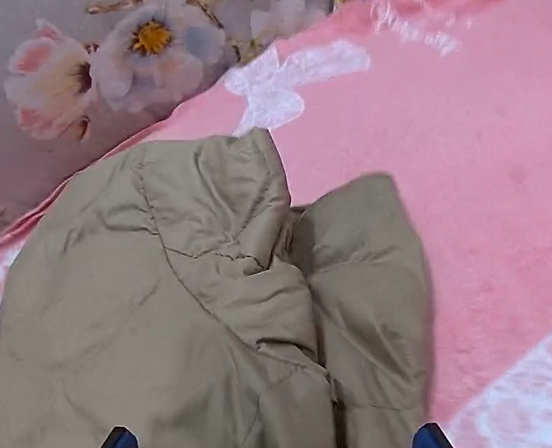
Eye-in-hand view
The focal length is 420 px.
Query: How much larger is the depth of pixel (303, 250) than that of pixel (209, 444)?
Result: Roughly 98 millimetres.
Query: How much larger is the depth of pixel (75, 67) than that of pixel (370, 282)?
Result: Roughly 414 millimetres.
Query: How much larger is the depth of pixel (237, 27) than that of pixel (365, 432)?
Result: Roughly 543 millimetres.
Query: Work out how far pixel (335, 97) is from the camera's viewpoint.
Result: Roughly 477 millimetres.
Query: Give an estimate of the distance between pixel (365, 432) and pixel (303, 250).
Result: Roughly 108 millimetres.
